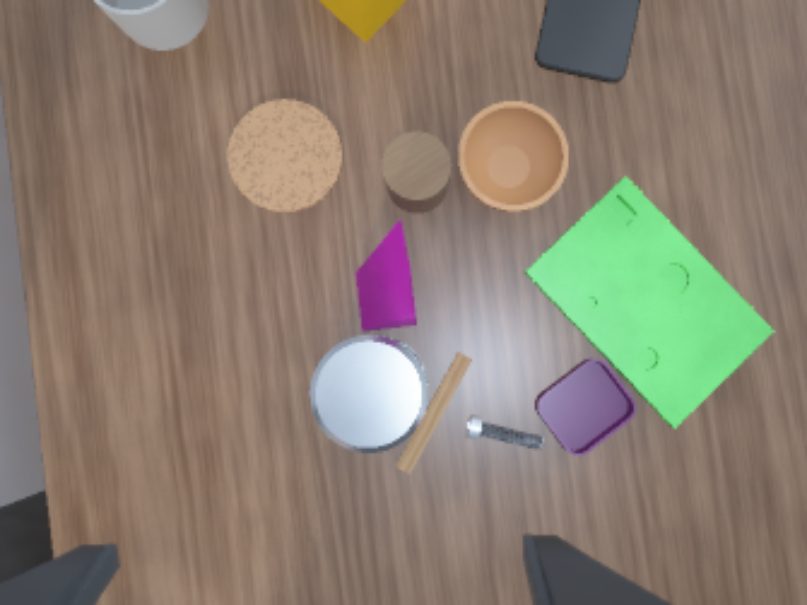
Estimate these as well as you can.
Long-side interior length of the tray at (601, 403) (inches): 2.4
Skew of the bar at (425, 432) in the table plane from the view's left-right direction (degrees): 61
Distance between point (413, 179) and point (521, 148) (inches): 4.1
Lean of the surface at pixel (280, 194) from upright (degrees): 90
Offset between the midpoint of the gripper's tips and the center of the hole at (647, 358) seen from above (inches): 7.5
